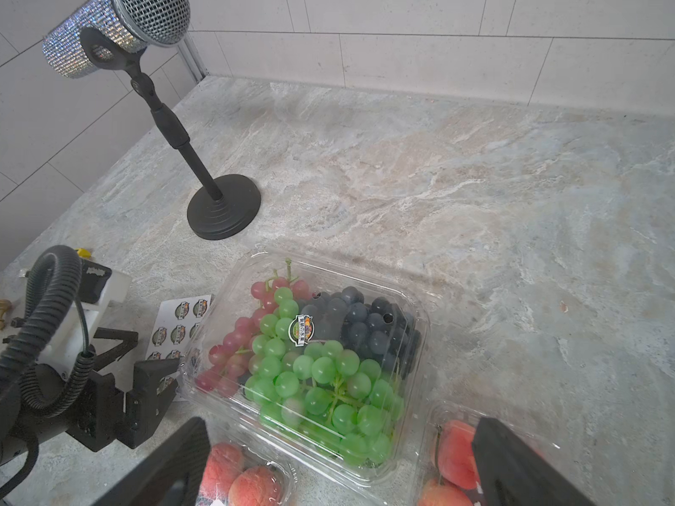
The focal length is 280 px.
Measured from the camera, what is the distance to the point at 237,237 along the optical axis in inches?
16.54

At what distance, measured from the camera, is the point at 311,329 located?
22.6 centimetres

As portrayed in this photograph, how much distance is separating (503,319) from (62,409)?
0.395 meters

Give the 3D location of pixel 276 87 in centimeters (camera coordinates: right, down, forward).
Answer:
(-13.0, -32.8, 62.8)

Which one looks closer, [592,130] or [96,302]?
[96,302]

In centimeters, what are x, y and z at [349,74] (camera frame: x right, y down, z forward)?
(2.4, -31.9, 56.6)

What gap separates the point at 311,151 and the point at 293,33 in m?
0.240

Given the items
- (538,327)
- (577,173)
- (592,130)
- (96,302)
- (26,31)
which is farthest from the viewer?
(26,31)

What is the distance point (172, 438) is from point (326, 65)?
630mm

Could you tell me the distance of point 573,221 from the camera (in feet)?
1.100

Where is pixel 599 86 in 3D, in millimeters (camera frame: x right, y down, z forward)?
(364, -215, 404)

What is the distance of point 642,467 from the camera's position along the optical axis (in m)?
0.213

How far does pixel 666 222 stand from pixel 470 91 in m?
0.311

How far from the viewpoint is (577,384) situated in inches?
9.81

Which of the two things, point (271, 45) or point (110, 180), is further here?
point (271, 45)

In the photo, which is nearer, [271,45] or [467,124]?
[467,124]

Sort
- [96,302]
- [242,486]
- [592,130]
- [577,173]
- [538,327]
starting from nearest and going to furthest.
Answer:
[242,486] < [96,302] < [538,327] < [577,173] < [592,130]

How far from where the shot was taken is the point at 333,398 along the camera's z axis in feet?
0.704

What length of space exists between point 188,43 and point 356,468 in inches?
33.39

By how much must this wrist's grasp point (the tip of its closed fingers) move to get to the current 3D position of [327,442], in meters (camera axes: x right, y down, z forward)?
(-0.009, 0.070, 0.103)

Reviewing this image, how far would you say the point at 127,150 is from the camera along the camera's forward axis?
65.2cm

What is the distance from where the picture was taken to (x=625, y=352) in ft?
0.841

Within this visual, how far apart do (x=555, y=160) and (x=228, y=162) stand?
0.508 m

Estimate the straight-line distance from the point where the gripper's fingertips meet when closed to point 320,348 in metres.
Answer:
0.147

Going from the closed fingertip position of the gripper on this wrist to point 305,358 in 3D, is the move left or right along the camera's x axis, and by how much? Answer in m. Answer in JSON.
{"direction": "left", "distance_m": 0.027}

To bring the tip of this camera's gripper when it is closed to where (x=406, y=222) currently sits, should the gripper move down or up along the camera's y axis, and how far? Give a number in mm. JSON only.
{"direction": "up", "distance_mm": 92}

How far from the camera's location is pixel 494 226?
35.1cm
